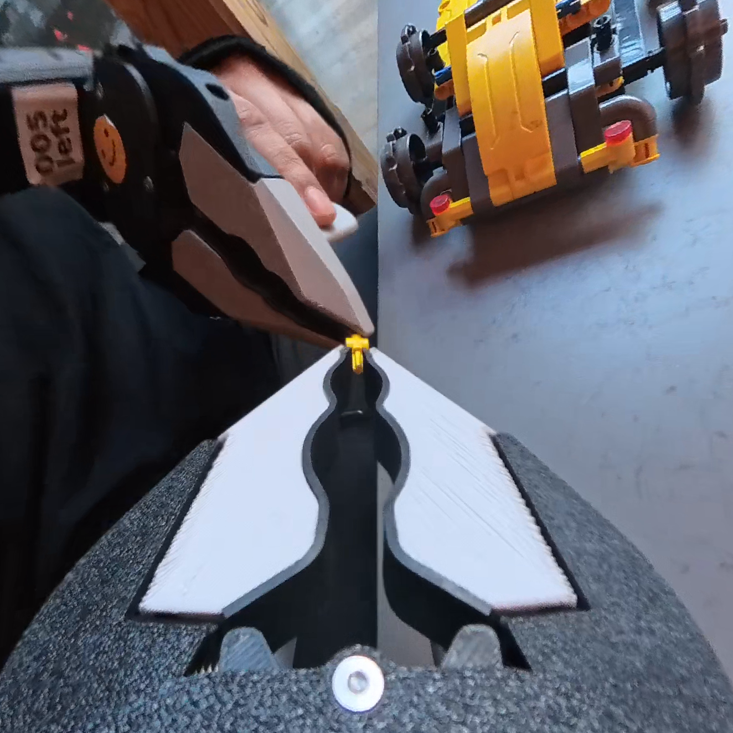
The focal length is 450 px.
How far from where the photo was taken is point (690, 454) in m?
0.13

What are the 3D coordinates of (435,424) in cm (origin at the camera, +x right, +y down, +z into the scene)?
(1.6, 1.4, 10.0)

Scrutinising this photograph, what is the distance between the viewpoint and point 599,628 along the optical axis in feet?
0.19

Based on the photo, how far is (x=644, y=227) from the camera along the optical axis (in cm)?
17.0

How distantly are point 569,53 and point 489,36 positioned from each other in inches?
1.18

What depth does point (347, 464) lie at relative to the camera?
0.649 feet

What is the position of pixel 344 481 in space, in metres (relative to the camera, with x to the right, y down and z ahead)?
(-0.010, 0.052, 0.194)

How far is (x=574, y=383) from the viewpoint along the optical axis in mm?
158

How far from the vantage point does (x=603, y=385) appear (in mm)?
152

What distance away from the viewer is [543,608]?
0.06 m

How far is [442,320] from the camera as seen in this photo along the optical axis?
203 mm

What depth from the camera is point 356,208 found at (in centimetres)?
111.9

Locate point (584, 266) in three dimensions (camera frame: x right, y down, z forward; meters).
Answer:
(0.084, -0.037, 0.176)
